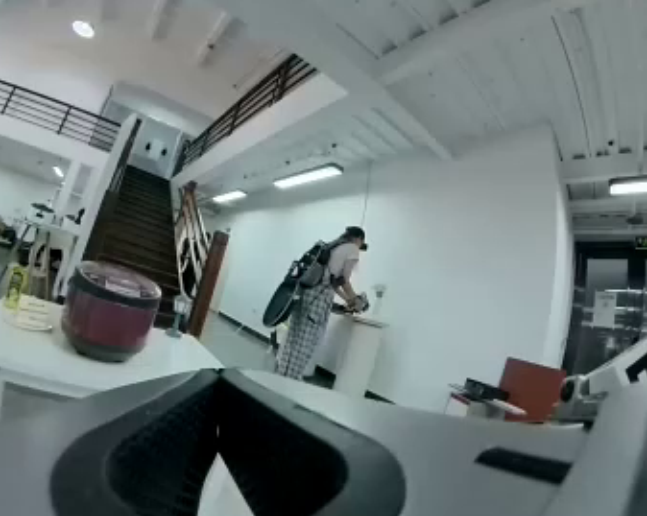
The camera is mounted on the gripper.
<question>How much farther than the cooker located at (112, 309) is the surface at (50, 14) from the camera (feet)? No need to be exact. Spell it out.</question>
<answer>ten feet</answer>
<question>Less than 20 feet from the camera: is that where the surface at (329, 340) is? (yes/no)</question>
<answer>yes</answer>
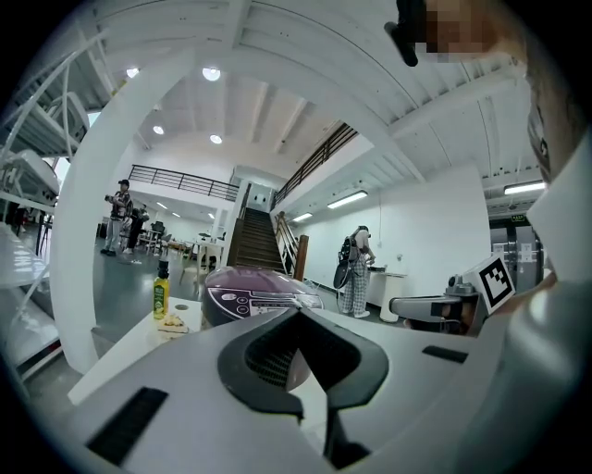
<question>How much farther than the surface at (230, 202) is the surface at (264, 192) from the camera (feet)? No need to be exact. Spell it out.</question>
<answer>seven feet</answer>
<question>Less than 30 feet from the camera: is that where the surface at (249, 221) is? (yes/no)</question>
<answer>yes</answer>
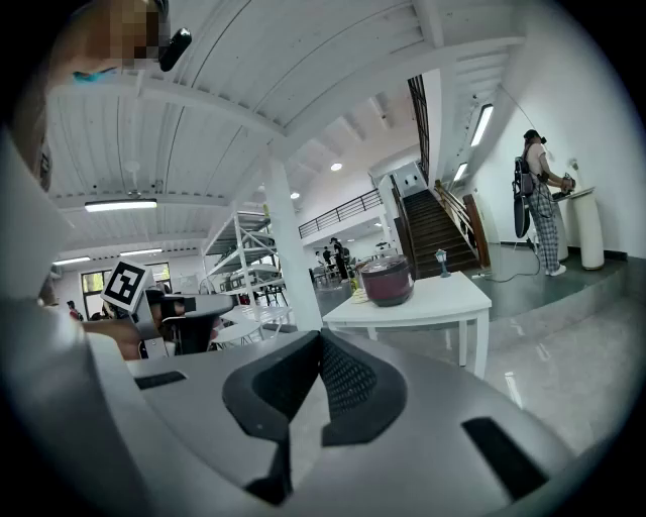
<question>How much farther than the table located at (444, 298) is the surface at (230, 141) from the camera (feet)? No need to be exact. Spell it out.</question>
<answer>three feet</answer>
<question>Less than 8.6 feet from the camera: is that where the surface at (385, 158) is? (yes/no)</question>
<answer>no</answer>
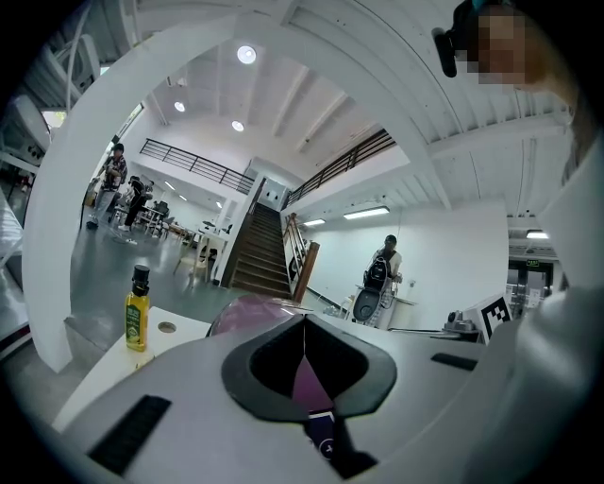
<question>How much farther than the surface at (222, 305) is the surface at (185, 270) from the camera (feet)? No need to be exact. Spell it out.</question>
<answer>two feet</answer>
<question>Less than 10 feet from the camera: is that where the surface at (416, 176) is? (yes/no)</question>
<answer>yes</answer>
